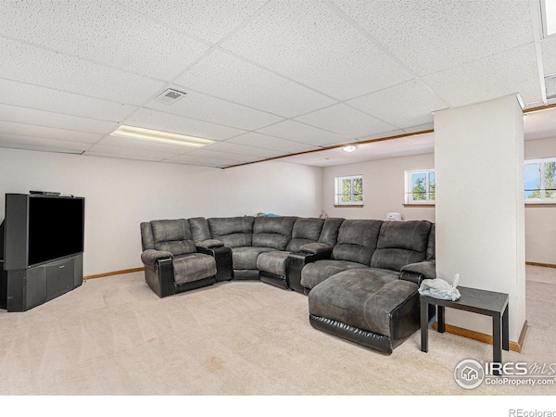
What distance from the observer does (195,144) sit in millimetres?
4106

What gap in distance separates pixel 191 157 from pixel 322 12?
13.6 feet

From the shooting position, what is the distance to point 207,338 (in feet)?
8.78

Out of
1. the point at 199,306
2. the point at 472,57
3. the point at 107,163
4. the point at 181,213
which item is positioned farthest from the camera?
the point at 181,213

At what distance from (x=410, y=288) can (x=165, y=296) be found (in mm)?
3033

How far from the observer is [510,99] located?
2.45 m

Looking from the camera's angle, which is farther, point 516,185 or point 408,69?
point 516,185

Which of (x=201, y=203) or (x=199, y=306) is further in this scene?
(x=201, y=203)

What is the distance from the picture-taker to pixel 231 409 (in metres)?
1.75

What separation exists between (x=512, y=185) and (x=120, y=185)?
5.54 metres

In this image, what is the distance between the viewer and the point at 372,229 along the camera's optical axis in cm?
409

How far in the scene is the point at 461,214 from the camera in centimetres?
274

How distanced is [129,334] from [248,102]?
2484 mm

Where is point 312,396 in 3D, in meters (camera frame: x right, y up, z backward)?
(0.22, -1.22, -1.87)

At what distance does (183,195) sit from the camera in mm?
5900

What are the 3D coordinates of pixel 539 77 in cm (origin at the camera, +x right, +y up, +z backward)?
(184, 92, -206)

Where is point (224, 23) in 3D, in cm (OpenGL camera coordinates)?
(-26, 90, -139)

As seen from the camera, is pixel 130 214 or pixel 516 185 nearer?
pixel 516 185

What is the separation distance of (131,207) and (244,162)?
7.53 feet

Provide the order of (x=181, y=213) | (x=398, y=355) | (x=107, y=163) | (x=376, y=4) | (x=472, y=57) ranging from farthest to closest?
1. (x=181, y=213)
2. (x=107, y=163)
3. (x=398, y=355)
4. (x=472, y=57)
5. (x=376, y=4)

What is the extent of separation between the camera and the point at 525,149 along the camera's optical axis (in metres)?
5.56

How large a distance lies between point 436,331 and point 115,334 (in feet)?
10.3

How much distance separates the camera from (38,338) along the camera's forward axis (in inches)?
105
